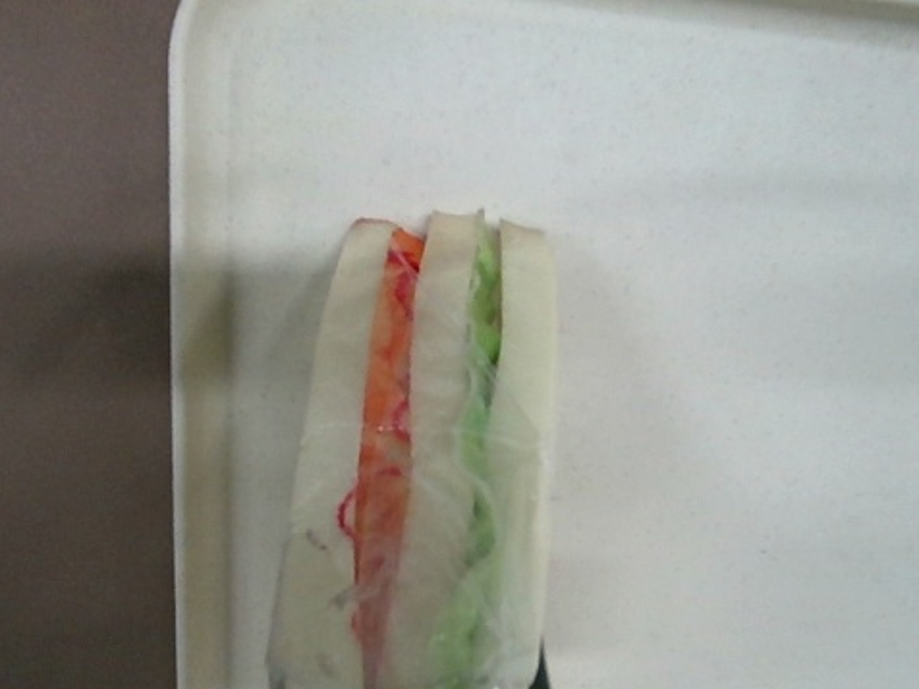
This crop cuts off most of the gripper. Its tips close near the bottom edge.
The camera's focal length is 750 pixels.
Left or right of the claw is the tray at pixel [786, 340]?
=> right
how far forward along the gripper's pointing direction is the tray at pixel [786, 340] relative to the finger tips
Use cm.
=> 4.8cm
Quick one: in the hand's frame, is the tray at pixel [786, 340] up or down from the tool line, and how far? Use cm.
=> up 6.8cm
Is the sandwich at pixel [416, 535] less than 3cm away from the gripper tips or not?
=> nope
